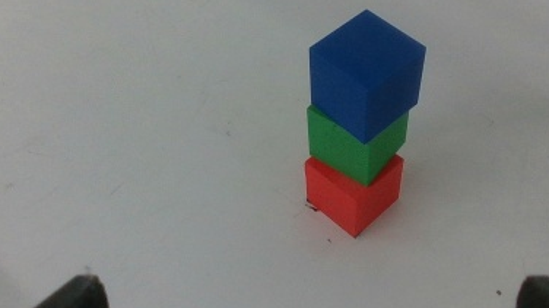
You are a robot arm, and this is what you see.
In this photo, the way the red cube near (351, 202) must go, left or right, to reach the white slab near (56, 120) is left.
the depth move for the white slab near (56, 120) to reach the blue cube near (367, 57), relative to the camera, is closer
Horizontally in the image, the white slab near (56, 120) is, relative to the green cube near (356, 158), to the left.
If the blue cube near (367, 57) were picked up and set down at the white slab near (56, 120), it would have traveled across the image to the left.
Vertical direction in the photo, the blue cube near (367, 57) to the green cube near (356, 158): down.
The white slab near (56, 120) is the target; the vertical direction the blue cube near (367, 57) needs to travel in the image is down.
